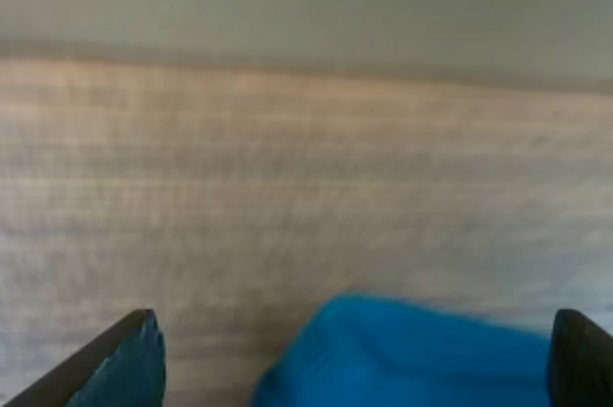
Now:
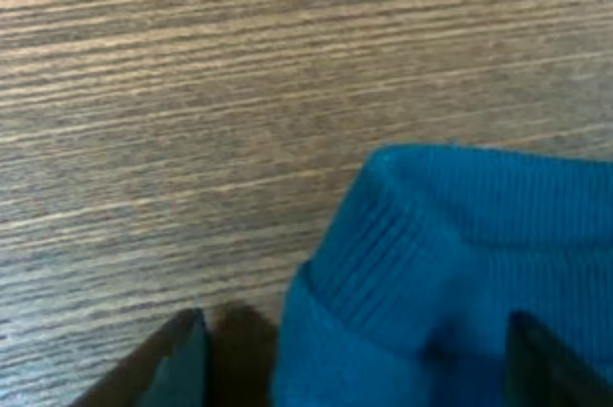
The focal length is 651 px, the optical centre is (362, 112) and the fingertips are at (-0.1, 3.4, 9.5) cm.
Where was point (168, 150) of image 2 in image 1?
[174, 269]
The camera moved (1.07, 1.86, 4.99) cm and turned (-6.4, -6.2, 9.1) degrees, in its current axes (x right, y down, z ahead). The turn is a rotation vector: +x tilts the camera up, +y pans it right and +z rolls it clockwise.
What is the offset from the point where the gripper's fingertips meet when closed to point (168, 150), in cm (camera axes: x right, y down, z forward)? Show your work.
In image 1: (174, 269)
Lens distortion: small
With the camera's turn undone = (174, 269) rotated by (6.4, 6.2, -9.1) degrees = (271, 212)
Disparity in x = 271 - 168 = 103 px
Pixels from centre = 271 - 362 = -91 px
Depth = (focal length * move right - pixels from centre * move ahead) / disparity = (651 * 1.07 - (-91) * 4.99) / 103 = (696.57 - (-454.09)) / 103 = 1150.66 / 103 = 11.2 cm
Right of the camera = (x - centre x) * depth / focal length = (168 - 362) * 11.2 / 651 = -3.3 cm
Down from the camera = (y - centre y) * depth / focal length = (150 - 112) * 11.2 / 651 = 0.7 cm
From the fingertips = (right, down, depth) - fingertips = (-3.3, 0.7, 11.2) - (-0.1, 3.4, 9.5) = (-3.2, -2.7, 1.7) cm
Would closing now pinch that exact spot? no
